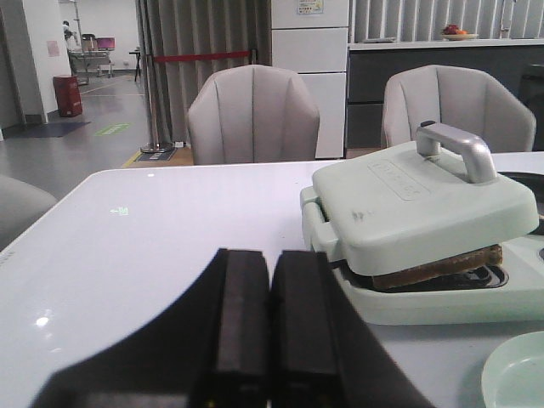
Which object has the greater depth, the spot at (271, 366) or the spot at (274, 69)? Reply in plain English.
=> My answer is the spot at (274, 69).
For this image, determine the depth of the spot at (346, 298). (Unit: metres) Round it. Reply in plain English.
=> I'd say 0.1 m.
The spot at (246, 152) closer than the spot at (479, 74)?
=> no
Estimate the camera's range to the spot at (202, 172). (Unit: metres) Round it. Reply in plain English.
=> It's roughly 0.9 m from the lens.
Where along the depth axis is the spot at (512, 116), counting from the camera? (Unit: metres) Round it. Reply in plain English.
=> 1.3 m, roughly.
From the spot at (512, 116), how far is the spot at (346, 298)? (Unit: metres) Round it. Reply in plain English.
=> It's about 1.4 m.
